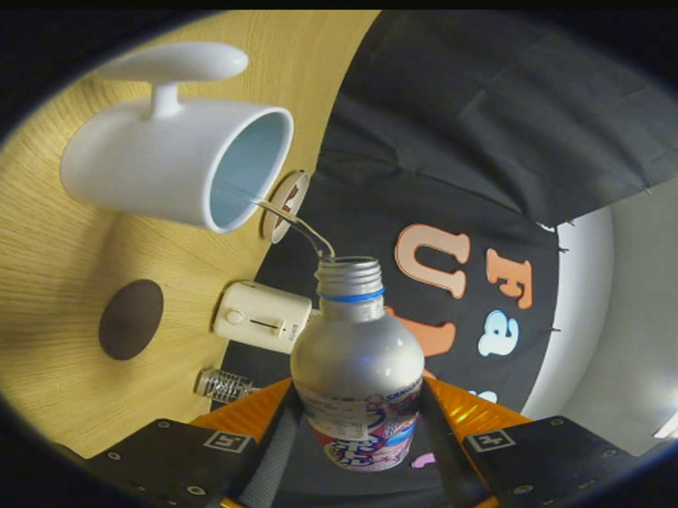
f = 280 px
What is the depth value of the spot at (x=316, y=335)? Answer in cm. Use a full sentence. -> The range from the camera to the spot at (x=316, y=335) is 11.4 cm.
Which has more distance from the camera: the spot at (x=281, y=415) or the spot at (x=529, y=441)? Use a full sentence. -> Of the spot at (x=529, y=441) and the spot at (x=281, y=415), the more remote from the camera is the spot at (x=281, y=415).
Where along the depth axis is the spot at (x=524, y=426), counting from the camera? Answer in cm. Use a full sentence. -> From the viewpoint of this photo, the spot at (x=524, y=426) is 6.3 cm away.
